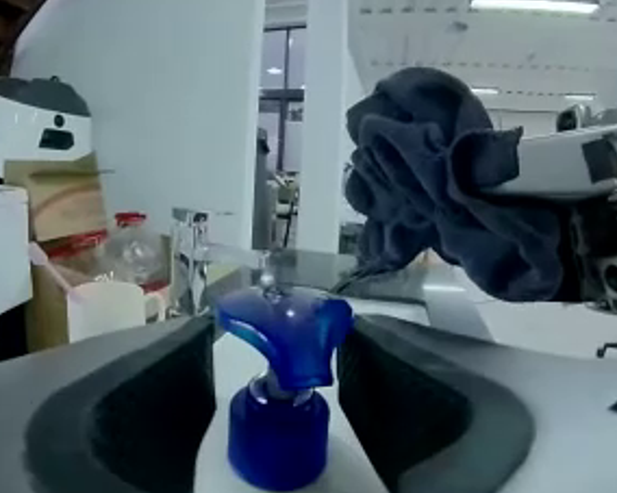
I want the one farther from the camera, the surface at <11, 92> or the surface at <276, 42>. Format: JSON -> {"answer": "surface at <276, 42>"}
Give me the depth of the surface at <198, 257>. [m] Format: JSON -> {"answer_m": 0.49}
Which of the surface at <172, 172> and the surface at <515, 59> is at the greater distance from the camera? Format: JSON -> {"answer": "surface at <515, 59>"}
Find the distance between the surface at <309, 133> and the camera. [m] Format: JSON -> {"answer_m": 1.93}
